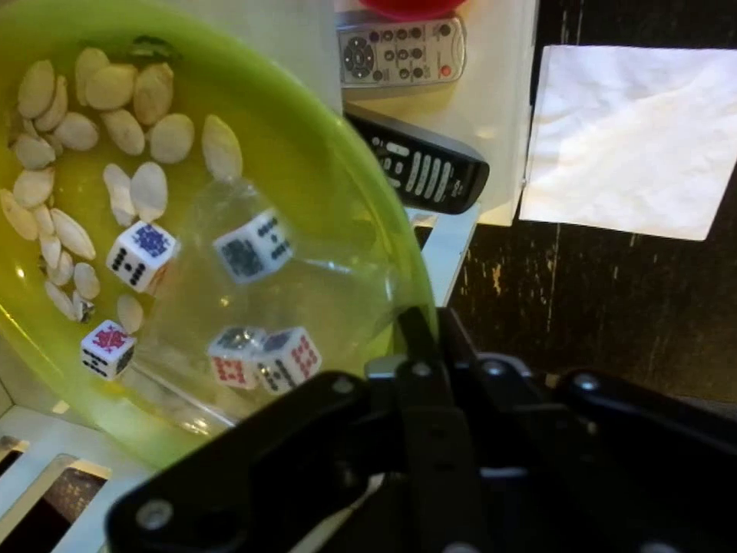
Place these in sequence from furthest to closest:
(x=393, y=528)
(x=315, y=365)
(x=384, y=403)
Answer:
(x=315, y=365) → (x=384, y=403) → (x=393, y=528)

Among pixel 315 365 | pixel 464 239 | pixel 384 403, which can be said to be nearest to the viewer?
pixel 384 403

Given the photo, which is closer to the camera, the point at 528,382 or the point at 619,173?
the point at 528,382

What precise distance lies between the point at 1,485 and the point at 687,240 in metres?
0.565

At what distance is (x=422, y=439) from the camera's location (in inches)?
3.78

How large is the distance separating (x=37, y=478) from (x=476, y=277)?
0.480 meters

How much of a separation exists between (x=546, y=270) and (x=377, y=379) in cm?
51.1

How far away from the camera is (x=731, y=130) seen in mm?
482

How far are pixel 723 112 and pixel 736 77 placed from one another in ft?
0.090

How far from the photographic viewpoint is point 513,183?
476 mm

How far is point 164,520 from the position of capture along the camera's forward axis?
82 mm

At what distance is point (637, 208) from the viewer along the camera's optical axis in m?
0.538

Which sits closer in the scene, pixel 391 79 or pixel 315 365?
pixel 315 365

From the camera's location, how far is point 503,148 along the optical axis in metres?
0.459

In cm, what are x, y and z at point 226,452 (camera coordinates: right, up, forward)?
(-2.5, -3.1, 9.7)

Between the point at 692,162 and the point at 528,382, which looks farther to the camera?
the point at 692,162

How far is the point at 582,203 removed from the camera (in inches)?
21.77

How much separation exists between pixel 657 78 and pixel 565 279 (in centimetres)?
20.9

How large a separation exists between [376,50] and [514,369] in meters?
0.361

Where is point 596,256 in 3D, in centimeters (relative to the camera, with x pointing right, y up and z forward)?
(22.5, 2.0, 57.9)

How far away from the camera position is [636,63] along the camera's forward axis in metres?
0.477

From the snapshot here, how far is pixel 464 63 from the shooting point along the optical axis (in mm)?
432

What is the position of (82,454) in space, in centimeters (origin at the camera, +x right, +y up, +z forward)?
(-15.1, -9.4, 28.5)
